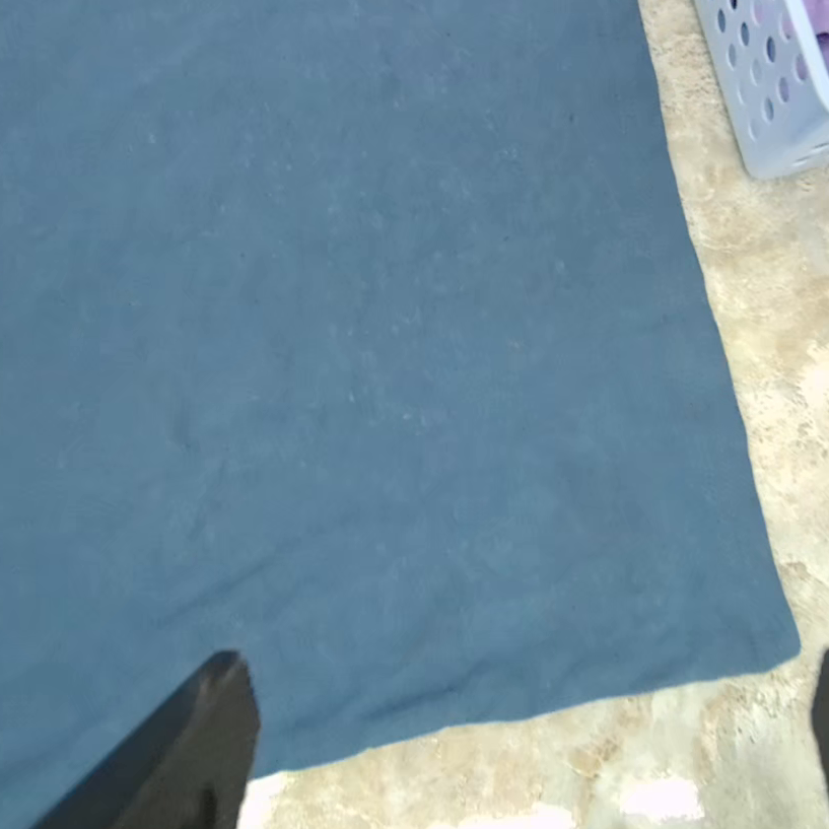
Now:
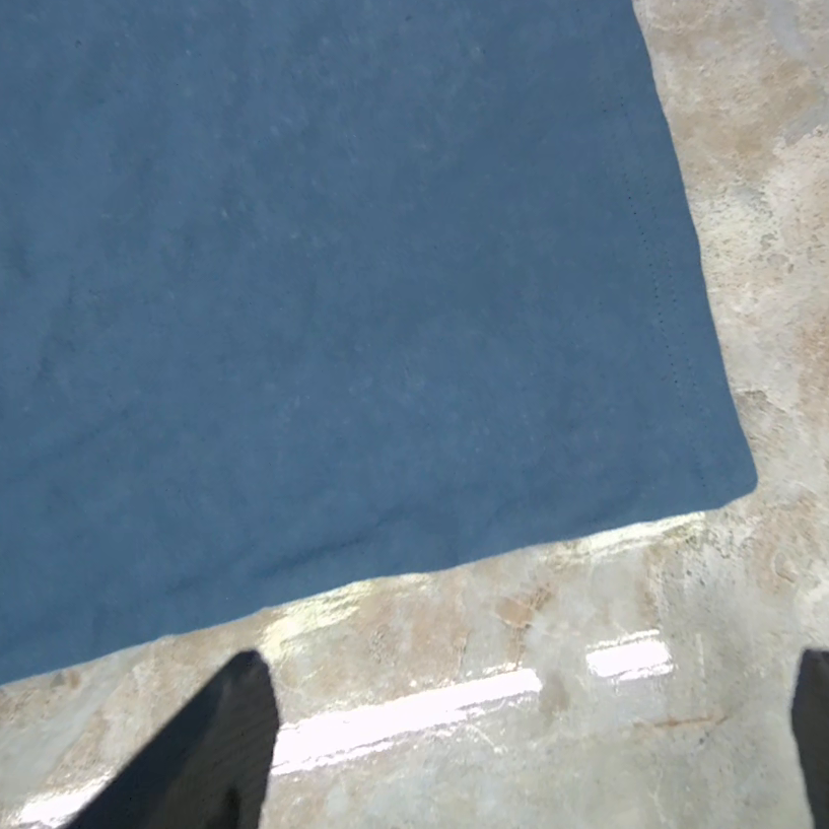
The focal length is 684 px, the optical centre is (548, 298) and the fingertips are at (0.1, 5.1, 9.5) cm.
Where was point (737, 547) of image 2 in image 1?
[783, 708]
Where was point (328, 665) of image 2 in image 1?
[419, 806]
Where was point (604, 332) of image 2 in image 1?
[665, 506]
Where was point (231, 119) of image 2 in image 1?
[361, 318]
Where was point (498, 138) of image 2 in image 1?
[577, 338]
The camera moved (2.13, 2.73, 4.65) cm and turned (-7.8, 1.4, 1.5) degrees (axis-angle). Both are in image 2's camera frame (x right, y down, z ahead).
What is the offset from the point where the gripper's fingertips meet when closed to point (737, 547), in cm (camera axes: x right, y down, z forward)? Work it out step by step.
Same point in image 1: (783, 708)
Lens distortion: small, but non-square pixels can throw off triangulation
Depth by eye ≈ 22.9 cm
Right of the camera ≈ 6.4 cm
Down from the camera ≈ 7.8 cm
From the fingertips = (right, down, depth) − fingertips = (6.4, 7.8, 22.9) − (0.1, 5.1, 9.5) = (6.3, 2.7, 13.4) cm
Between the fingers? no
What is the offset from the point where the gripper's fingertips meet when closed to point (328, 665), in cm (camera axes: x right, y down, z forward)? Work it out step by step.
Same point in image 1: (419, 806)
Lens distortion: small
Corrected for the turn = (419, 806) rotated by (7.8, -1.4, -1.5) degrees = (424, 679)
Disparity in x = 424 − 328 = 96 px
Pixels from centre = 424 − 548 = -124 px
Depth = (focal length × move right − pixels from centre × move ahead) ÷ disparity = (684 × 2.13 − (-124) × 4.65) ÷ 96 = (1456.92 − (-576.6)) ÷ 96 = 2033.52 ÷ 96 = 21.2 cm
Right of the camera ≈ -6.8 cm
Down from the camera ≈ 10.6 cm
From the fingertips = (right, down, depth) − fingertips = (-6.8, 10.6, 21.2) − (0.1, 5.1, 9.5) = (-6.9, 5.5, 11.7) cm
Between the fingers? no
